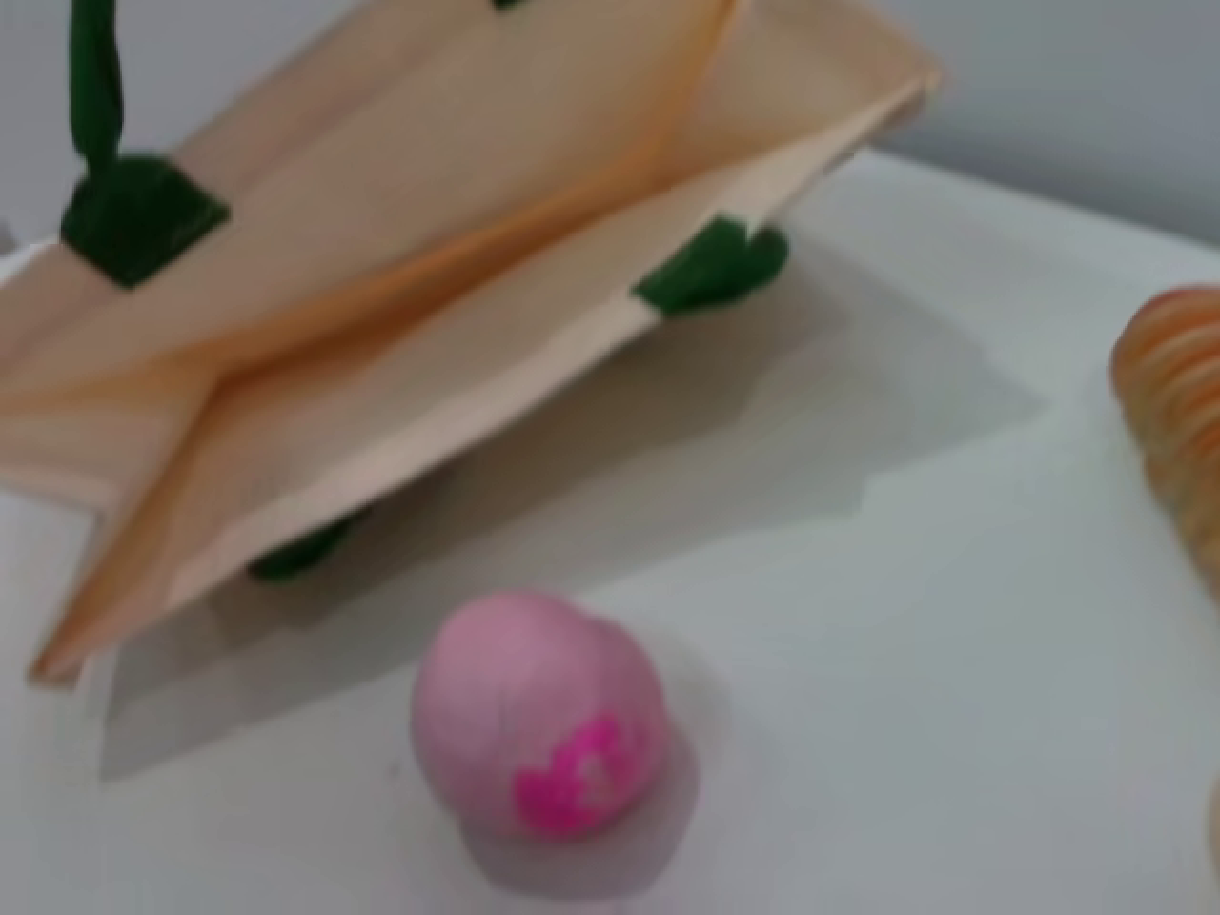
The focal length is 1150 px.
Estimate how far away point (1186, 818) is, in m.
0.260
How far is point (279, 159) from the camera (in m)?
0.454
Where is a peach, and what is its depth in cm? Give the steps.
Position in the image: (538, 710)
Edges: (412, 718), (668, 718)
Size in pixels = 668 − 412 = 256 px
Actual size ≈ 6.4 cm
Distance = focal length × actual size / size in pixels = 1150 × 6.4 / 256 = 28.8 cm
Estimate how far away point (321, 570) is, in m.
0.417
